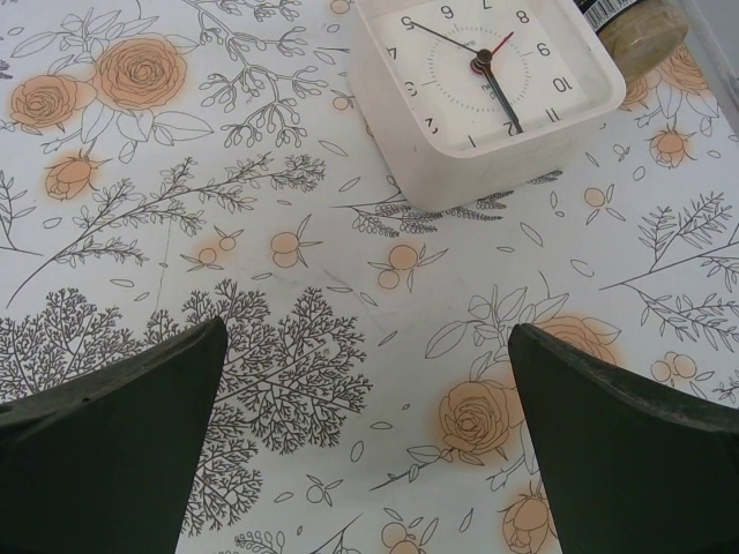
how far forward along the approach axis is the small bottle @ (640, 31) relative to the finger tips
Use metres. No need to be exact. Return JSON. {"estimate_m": 0.11}
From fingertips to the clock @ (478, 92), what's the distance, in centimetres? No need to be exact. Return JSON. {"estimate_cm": 10}
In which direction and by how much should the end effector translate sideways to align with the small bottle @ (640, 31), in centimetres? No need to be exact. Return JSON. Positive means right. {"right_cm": 11}
